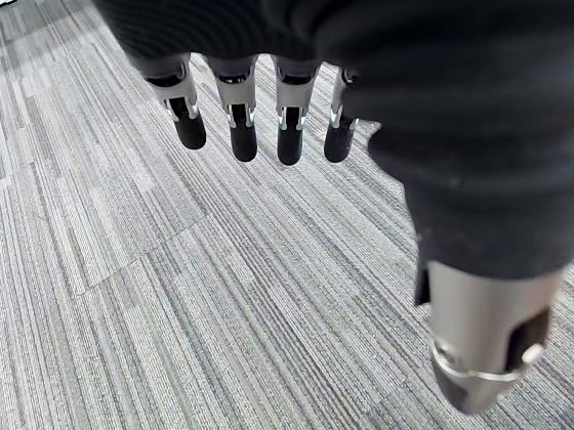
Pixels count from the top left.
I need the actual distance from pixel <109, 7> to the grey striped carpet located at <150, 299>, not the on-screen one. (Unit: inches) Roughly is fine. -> around 25 inches
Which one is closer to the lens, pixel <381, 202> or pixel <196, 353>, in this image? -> pixel <196, 353>
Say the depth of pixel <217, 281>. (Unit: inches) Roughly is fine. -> around 24 inches
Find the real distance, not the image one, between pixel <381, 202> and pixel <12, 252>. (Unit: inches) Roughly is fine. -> around 33 inches
